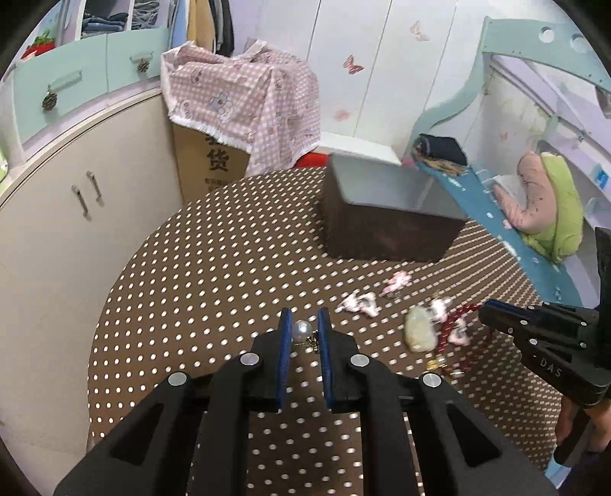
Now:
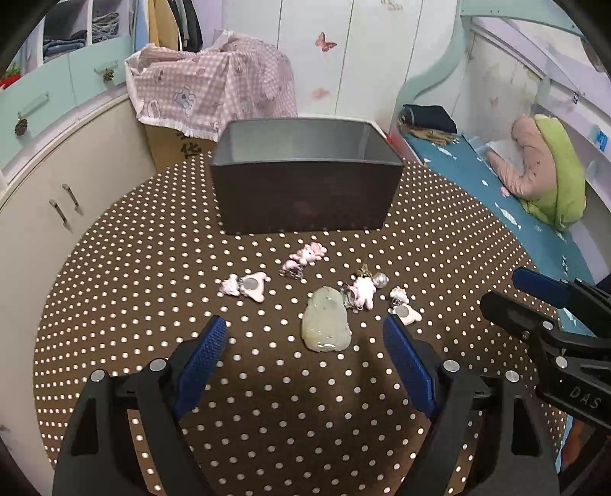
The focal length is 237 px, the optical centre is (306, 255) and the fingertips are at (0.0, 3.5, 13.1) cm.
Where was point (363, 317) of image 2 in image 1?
[439, 327]
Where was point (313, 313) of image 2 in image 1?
[412, 325]
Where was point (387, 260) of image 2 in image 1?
[447, 286]
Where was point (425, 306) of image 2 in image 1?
[473, 320]
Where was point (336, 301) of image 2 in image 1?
[424, 316]
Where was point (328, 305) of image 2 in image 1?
[420, 319]
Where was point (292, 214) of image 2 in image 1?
[381, 247]
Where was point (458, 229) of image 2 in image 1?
[487, 264]
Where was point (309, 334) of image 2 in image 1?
[411, 339]
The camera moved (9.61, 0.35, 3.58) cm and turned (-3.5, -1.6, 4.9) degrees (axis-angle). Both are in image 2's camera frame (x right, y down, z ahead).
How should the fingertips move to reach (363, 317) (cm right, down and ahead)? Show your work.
In image 1: (439, 327)
Lens distortion: too large to triangulate
Depth by eye: about 15.5 cm
Right of the camera: about 3.9 cm
Down from the camera: about 4.2 cm
Offset = (right, down, depth) - fingertips = (3.9, 4.2, 15.5) - (0.0, 3.5, 13.1) = (3.9, 0.7, 2.4) cm
Would closing now pinch that exact spot? no
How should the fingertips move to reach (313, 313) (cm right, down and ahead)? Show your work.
In image 1: (412, 325)
Lens distortion: too large to triangulate
Depth by eye: about 14.6 cm
Right of the camera = (x - centre x) * depth / focal length = (313 - 306) * 14.6 / 237 = 0.4 cm
Down from the camera = (y - centre y) * depth / focal length = (313 - 255) * 14.6 / 237 = 3.6 cm
Offset = (right, down, depth) - fingertips = (0.4, 3.6, 14.6) - (0.0, 3.5, 13.1) = (0.4, 0.1, 1.5) cm
Would closing now pinch that exact spot? maybe
